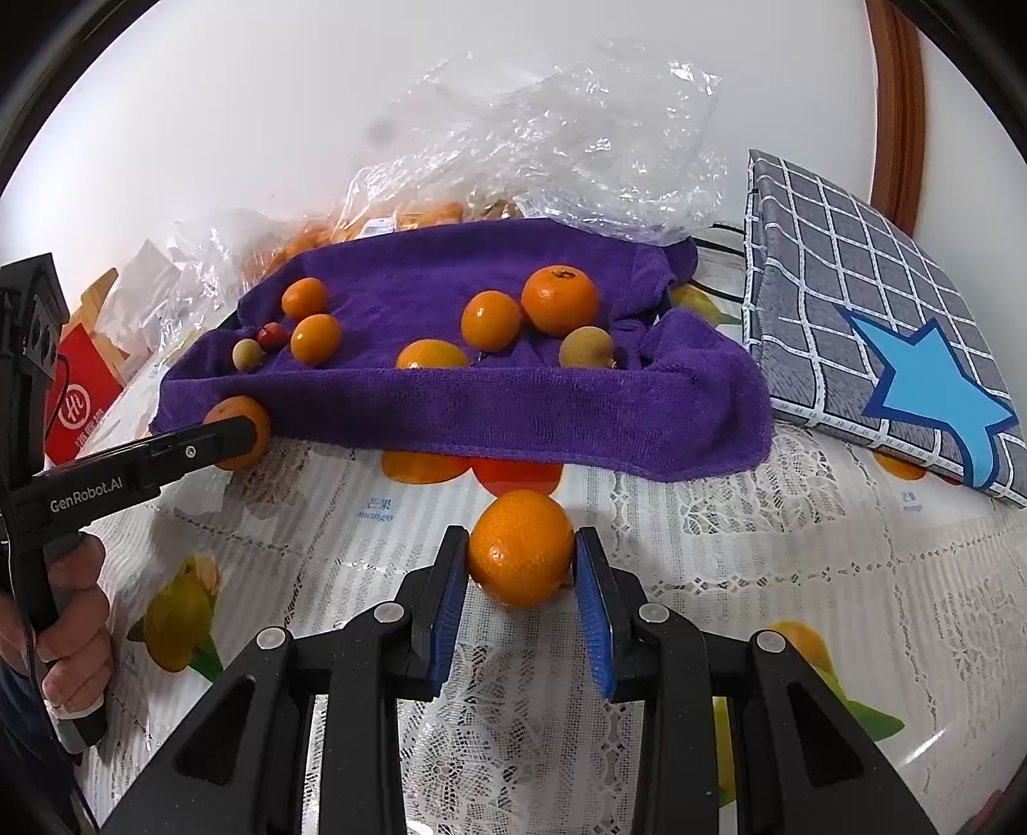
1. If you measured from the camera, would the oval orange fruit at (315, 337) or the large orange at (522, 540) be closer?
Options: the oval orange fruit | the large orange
the large orange
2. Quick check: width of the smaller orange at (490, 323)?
3.0 centimeters
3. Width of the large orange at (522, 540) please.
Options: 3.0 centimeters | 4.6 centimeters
3.0 centimeters
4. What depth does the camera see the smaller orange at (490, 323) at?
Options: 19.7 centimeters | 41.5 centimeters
19.7 centimeters
